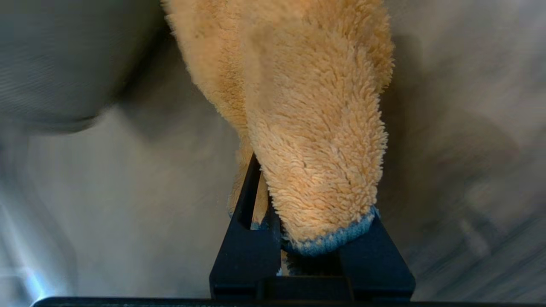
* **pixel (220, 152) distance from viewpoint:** 26 cm
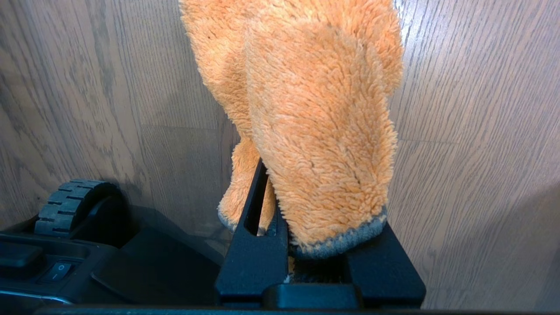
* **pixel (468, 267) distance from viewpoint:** 49 cm
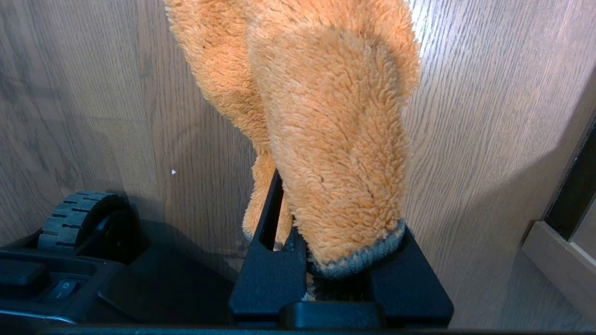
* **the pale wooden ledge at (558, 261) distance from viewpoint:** 37 cm
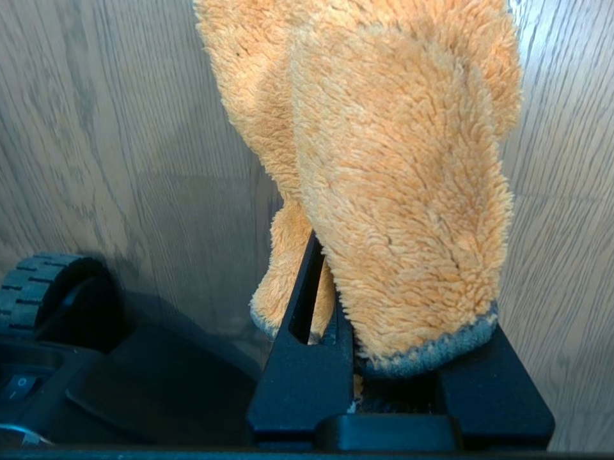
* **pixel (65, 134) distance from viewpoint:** 43 cm
